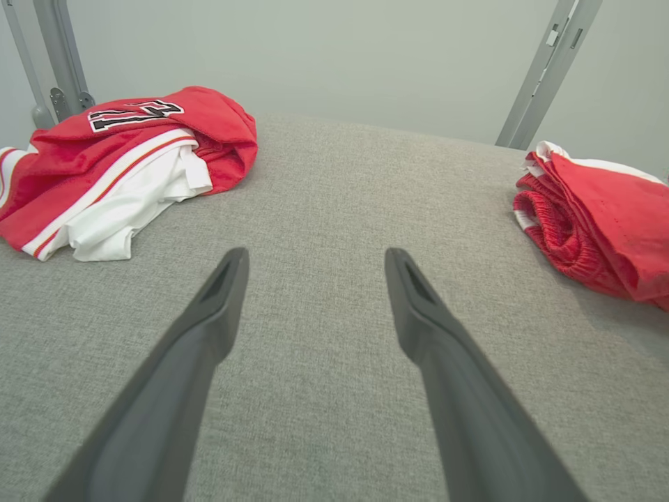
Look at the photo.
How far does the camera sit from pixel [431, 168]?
Around 36.3 centimetres
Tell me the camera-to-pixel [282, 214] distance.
Around 26.9 centimetres
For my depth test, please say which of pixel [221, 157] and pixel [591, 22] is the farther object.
Pixel [591, 22]
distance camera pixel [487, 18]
Around 64.2 centimetres
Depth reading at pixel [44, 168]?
Around 21.5 centimetres
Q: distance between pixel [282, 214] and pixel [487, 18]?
Around 64.6 centimetres
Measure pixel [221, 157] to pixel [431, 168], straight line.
Around 21.3 centimetres
